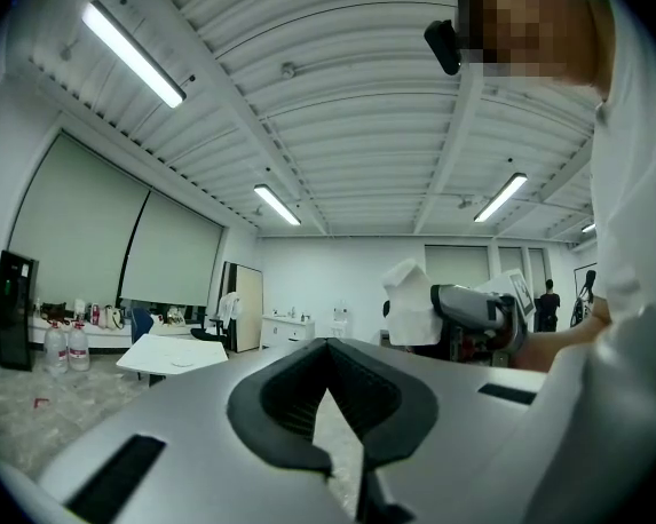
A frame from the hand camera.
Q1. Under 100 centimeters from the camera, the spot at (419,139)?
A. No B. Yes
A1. A

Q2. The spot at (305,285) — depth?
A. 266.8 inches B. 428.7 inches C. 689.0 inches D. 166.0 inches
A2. D

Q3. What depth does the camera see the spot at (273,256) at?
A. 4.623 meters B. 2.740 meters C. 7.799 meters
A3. A

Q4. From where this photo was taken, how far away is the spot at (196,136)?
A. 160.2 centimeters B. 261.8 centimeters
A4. A

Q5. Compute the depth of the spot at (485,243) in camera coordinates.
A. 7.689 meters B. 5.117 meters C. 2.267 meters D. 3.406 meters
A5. D

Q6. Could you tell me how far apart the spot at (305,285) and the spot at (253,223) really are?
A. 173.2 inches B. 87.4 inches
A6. B

